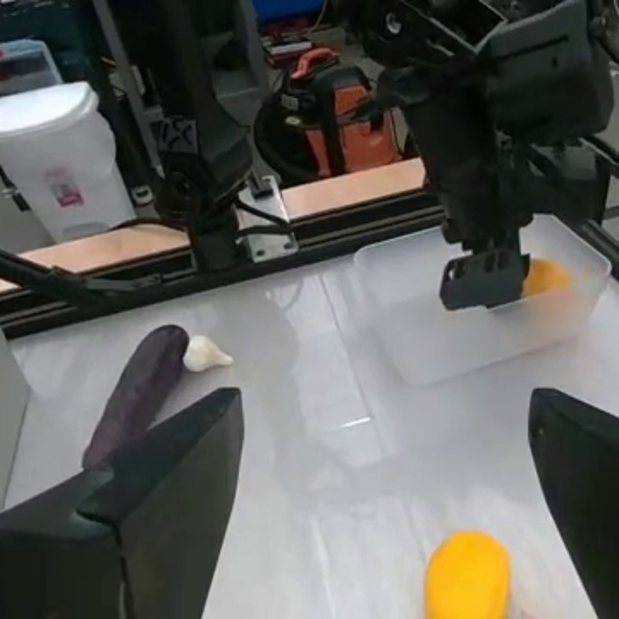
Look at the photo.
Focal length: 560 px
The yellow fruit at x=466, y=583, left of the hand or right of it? right
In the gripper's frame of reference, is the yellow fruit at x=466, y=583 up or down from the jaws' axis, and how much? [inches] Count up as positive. -7.1
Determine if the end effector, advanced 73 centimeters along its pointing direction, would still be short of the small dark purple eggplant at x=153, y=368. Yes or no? no
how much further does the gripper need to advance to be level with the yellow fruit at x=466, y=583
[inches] 5.0
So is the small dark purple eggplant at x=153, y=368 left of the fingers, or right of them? left
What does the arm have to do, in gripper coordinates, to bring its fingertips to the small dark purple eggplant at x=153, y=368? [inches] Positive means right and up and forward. [-6.4, -5.9, 12.6]
